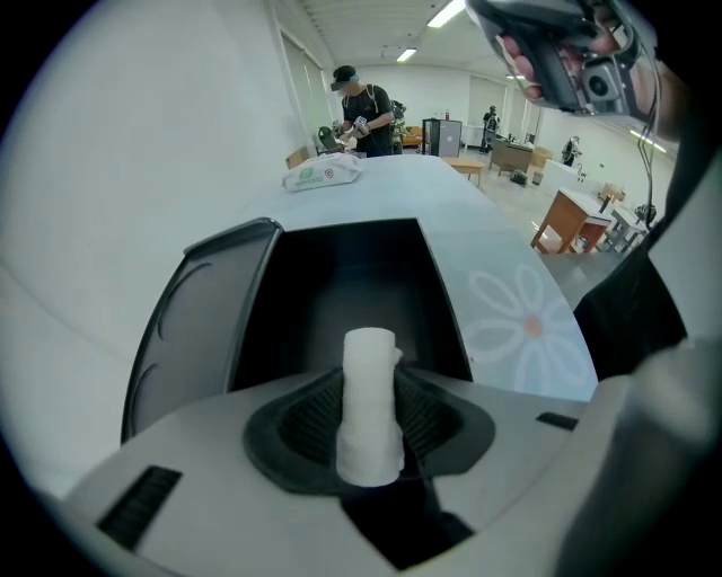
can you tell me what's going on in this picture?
a gripper is holding a white roll by a black box on a pale table with a flower design, while someone in a headset works further back in the room.
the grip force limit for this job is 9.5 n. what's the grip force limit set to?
the grip force limit is 9.5 n.
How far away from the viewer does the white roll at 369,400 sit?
around 8.7cm
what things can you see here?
white roll, black box, white and green pack, table, people, gripper
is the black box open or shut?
the black box is open.
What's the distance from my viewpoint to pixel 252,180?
around 67.4cm
